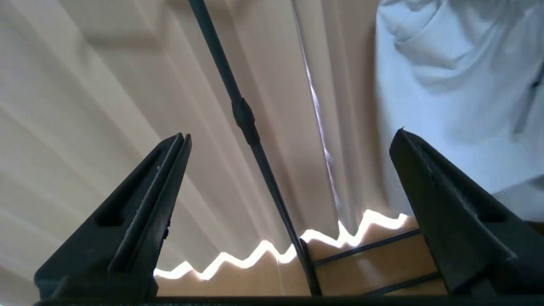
depth of the spot at x=265, y=282 (mm): 1106
depth of the spot at x=161, y=86 (mm): 614
depth of the spot at x=223, y=157 (mm): 802
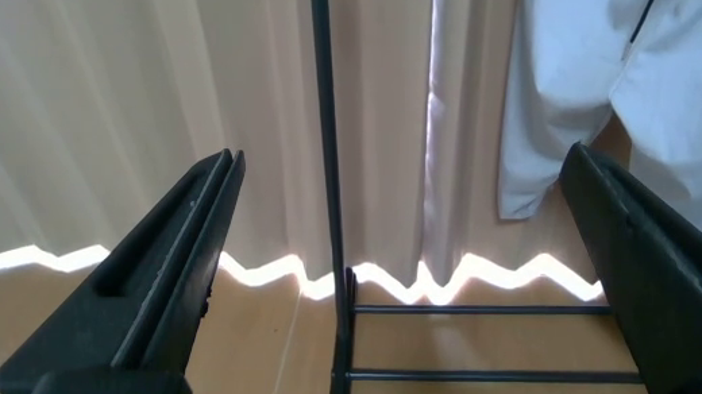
depth of the spot at x=278, y=298 (mm): 1065
depth of the spot at x=501, y=24 (mm): 713
depth of the spot at x=547, y=139 (mm): 713
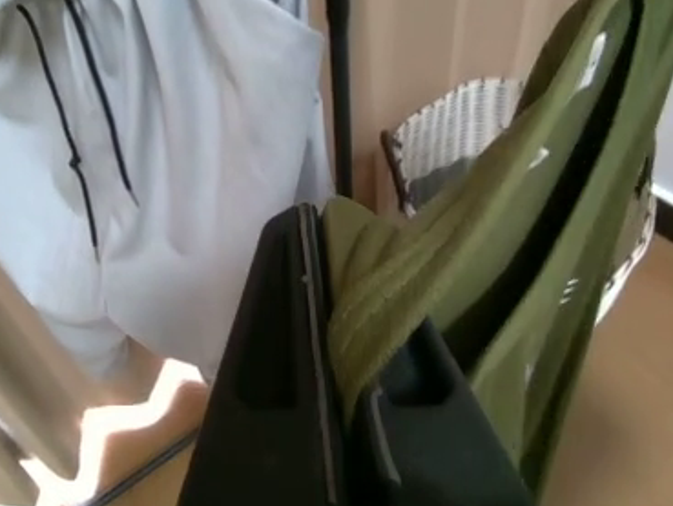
depth of the spot at x=22, y=402 (mm): 859
depth of the spot at x=239, y=132 (mm): 420
depth of the spot at x=115, y=358 (mm): 872
